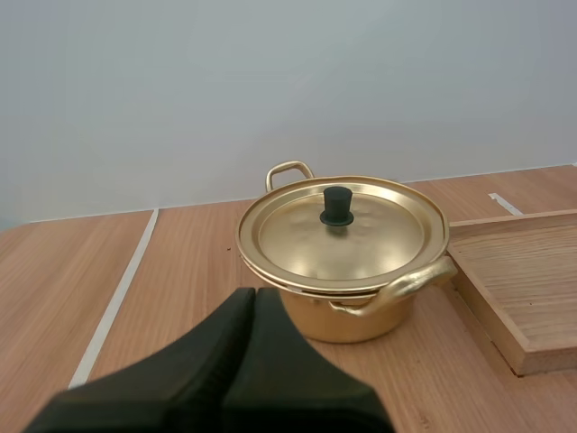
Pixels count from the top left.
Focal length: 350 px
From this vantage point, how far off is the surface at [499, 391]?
23.0 centimeters from the camera.
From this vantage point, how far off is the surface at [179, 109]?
42.3 centimeters from the camera.
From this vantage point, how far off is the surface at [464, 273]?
29.7 centimeters from the camera.
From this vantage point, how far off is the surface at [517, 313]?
27.3 centimeters from the camera.
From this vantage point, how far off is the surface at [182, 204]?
48.8 centimeters from the camera.
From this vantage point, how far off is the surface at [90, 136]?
42.9 centimeters from the camera.
